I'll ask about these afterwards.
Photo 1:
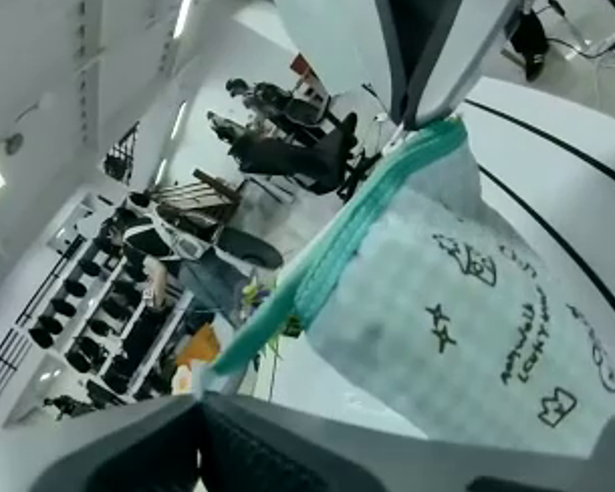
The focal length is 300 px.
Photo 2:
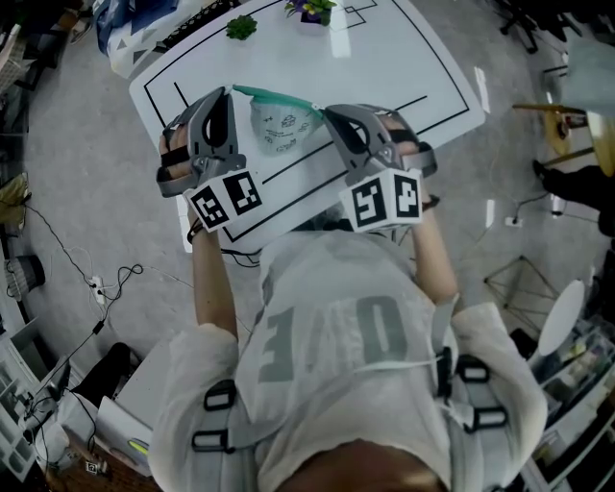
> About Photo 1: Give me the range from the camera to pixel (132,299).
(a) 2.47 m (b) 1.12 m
(a)
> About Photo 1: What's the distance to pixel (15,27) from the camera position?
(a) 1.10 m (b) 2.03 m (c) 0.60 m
(a)
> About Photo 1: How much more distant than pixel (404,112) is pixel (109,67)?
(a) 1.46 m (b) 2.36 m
(b)
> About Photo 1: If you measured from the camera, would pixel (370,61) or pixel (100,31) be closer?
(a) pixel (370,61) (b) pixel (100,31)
(a)
